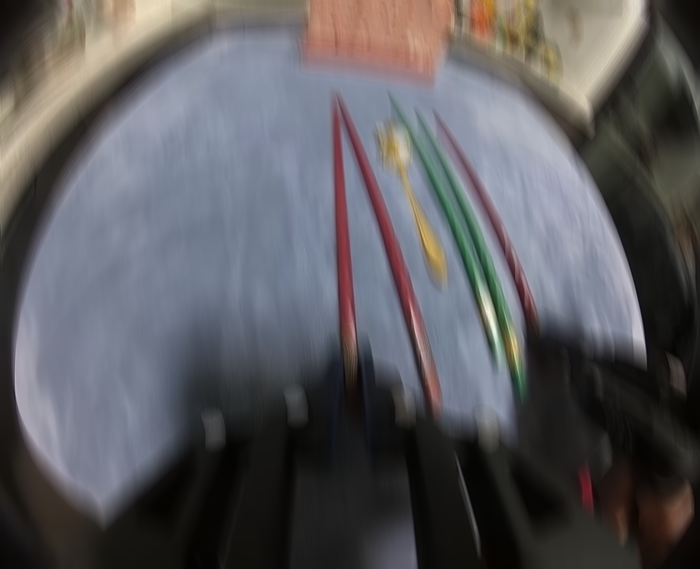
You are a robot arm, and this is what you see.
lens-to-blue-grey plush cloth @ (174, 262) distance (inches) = 5
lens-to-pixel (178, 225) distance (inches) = 5
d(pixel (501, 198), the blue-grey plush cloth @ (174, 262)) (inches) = 10
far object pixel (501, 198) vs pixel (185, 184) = pixel (501, 198)
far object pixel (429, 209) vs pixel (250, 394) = pixel (429, 209)
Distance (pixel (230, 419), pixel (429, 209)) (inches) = 7
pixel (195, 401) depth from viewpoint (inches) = 4
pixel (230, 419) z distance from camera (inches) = 4
